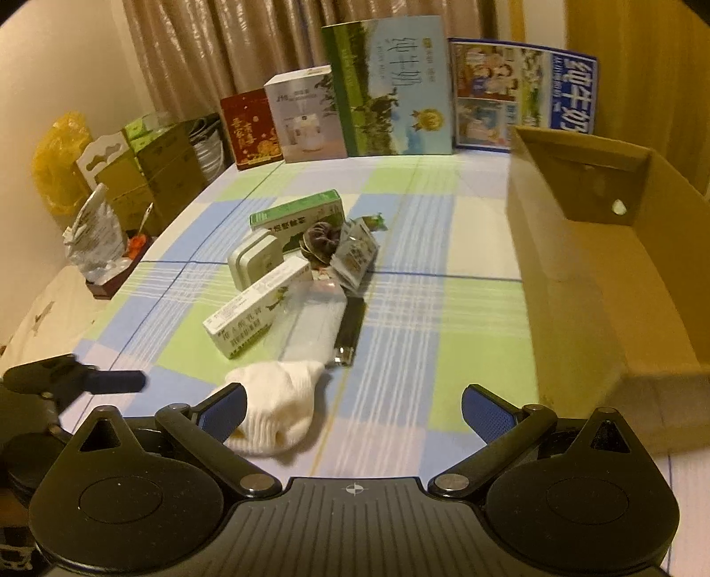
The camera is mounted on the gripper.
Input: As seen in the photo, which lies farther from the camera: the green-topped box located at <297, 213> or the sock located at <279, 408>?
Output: the green-topped box
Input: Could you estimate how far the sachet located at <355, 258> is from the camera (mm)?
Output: 351 mm
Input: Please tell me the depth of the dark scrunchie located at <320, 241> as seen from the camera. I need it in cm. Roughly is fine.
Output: 37 cm
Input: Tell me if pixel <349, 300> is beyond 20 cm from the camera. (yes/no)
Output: yes
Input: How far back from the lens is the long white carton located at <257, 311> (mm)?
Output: 328 mm
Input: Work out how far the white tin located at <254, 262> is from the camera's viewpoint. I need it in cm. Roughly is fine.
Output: 35 cm
